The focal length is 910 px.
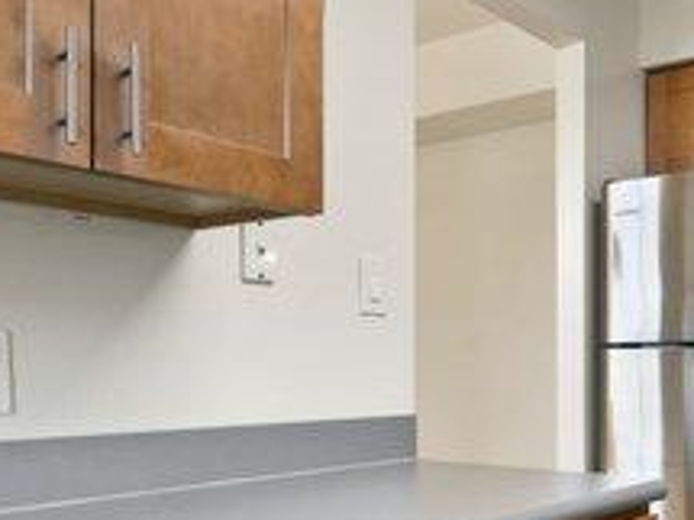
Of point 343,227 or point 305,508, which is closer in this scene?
point 305,508

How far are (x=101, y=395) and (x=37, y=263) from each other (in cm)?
22

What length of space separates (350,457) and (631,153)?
1.60 metres

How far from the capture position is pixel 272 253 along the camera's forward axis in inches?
70.0

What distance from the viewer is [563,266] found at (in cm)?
273

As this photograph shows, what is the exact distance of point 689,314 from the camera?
2415 mm

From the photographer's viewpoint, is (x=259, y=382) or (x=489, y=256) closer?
(x=259, y=382)

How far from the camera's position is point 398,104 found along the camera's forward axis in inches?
81.5

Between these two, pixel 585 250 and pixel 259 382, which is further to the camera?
pixel 585 250

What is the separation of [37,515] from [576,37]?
2.05 metres

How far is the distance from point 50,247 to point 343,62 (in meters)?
0.76

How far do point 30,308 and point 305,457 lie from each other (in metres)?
0.58

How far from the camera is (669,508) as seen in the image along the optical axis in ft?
7.94

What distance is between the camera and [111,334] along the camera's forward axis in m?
1.54

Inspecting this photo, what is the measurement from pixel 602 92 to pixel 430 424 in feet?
6.23

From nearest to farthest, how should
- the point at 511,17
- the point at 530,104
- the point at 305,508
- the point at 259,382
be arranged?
the point at 305,508 → the point at 259,382 → the point at 511,17 → the point at 530,104

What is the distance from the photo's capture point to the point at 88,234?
154 cm

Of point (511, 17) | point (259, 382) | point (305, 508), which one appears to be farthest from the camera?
point (511, 17)

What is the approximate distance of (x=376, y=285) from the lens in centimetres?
197

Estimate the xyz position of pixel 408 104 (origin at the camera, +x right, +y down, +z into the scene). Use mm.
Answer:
(148, -340, 2091)

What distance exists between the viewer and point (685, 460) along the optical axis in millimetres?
2378

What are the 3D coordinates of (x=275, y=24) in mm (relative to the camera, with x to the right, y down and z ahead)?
(-93, -338, 1411)

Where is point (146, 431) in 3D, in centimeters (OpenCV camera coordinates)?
(-32, 29, 154)
